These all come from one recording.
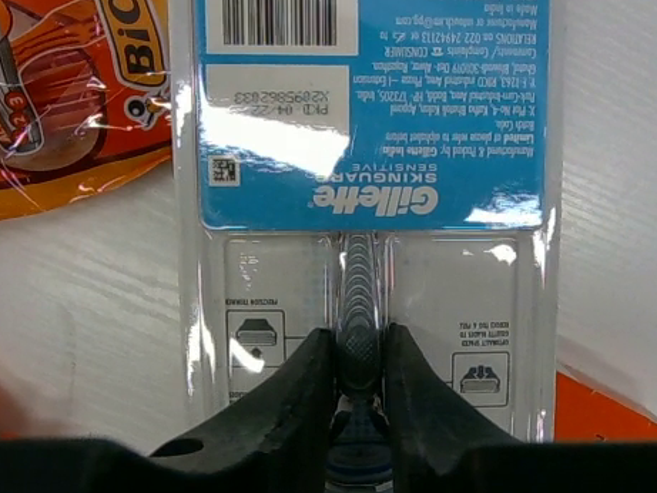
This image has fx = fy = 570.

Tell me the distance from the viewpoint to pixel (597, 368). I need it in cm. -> 17.6 centimetres.
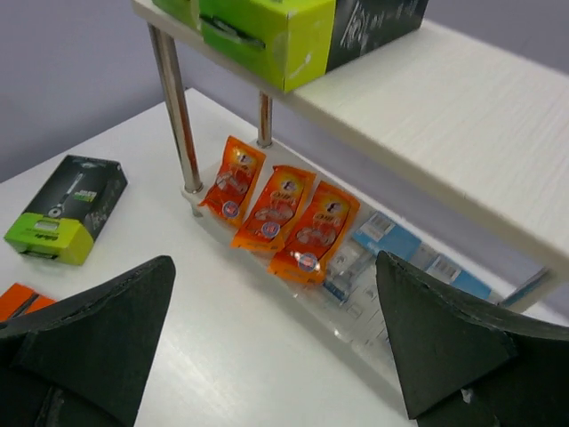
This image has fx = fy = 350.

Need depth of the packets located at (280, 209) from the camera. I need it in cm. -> 52.7 centimetres.
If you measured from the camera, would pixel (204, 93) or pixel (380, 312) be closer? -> Pixel (380, 312).
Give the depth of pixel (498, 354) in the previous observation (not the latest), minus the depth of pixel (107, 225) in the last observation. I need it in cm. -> -43.5 centimetres.
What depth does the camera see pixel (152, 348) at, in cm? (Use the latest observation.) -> 12.4 centimetres.
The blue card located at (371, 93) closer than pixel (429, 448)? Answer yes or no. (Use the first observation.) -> No.
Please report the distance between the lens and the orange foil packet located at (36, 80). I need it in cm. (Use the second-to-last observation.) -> 15.3 centimetres.
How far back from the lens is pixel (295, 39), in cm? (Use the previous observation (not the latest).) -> 12.5 centimetres.
